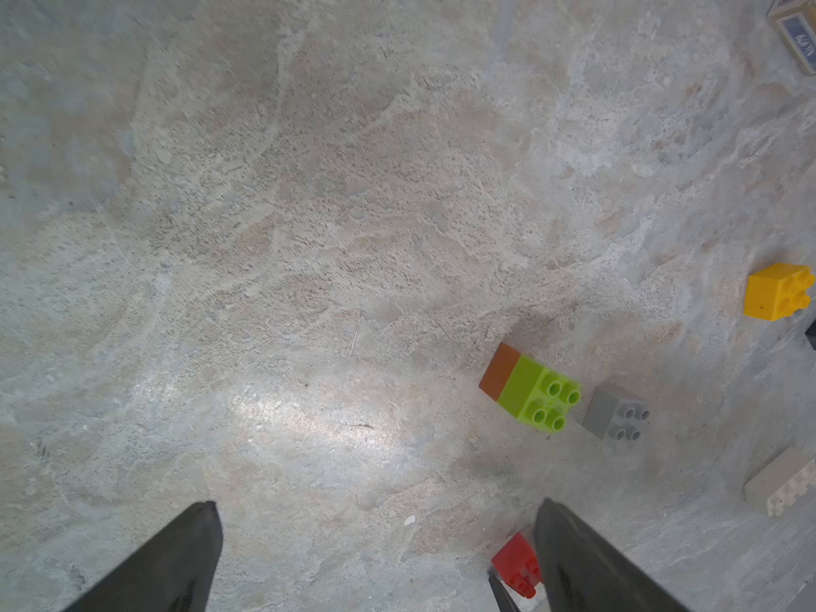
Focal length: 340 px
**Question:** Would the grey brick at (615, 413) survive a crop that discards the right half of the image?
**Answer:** no

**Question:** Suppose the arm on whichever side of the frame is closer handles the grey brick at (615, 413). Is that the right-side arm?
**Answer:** yes

